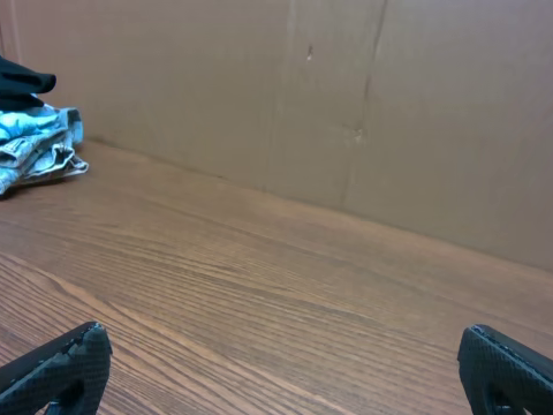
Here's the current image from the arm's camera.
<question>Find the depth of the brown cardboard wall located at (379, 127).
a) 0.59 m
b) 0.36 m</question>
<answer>a</answer>
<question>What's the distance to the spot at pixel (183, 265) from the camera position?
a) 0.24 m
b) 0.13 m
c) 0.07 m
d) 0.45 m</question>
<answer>d</answer>
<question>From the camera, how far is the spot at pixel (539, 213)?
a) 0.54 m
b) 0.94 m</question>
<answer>a</answer>
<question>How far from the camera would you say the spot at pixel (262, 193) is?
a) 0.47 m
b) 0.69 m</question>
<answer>b</answer>
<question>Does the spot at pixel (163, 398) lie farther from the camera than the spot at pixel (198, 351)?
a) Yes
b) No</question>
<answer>b</answer>
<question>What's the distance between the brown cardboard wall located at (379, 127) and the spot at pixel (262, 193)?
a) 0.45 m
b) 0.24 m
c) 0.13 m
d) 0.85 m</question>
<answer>b</answer>
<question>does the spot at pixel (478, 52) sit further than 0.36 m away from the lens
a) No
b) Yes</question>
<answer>b</answer>
